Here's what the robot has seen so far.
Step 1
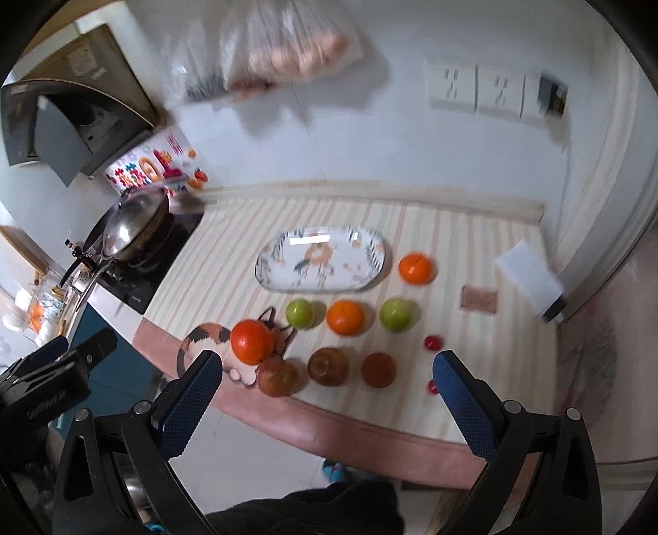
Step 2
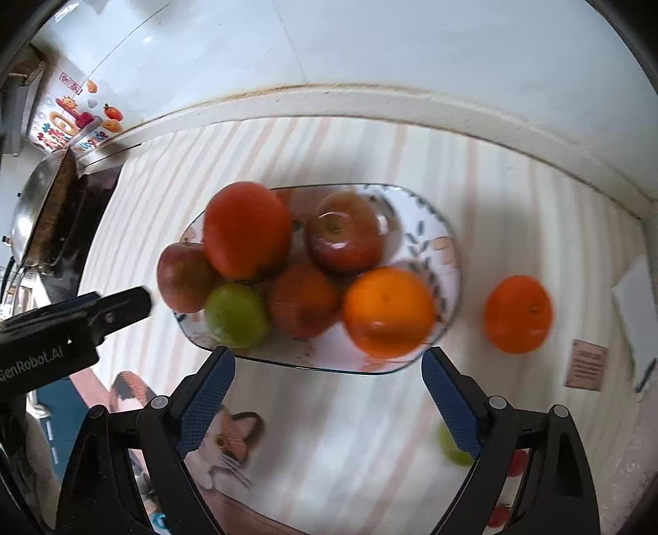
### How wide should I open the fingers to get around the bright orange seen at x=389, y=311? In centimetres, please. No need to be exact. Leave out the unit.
6

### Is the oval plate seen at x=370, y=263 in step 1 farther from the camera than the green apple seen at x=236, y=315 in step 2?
yes

